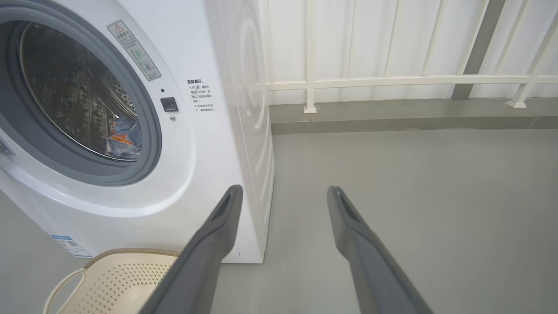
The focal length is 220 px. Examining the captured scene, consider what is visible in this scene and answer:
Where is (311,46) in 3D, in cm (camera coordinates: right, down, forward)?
(16.5, -63.3, 104.6)

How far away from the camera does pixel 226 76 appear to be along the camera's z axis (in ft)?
1.022

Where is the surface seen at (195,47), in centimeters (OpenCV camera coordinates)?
(-10.5, -16.2, 27.0)

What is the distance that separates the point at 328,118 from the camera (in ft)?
3.841

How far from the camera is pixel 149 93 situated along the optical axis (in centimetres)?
32.9

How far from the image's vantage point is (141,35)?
27.8 cm

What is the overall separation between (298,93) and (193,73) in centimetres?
109.7

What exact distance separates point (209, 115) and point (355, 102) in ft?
4.042

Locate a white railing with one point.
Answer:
(392, 80)

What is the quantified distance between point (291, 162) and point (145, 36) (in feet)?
2.527

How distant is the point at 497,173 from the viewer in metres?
0.823

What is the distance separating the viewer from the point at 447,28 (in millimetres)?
1037

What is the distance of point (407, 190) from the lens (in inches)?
31.25

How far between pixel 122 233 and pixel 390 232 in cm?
75.7

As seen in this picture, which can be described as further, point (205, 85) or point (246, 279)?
point (246, 279)

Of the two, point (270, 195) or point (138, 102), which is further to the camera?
point (270, 195)

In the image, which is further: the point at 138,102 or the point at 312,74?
the point at 312,74

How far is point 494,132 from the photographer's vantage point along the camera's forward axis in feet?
3.489
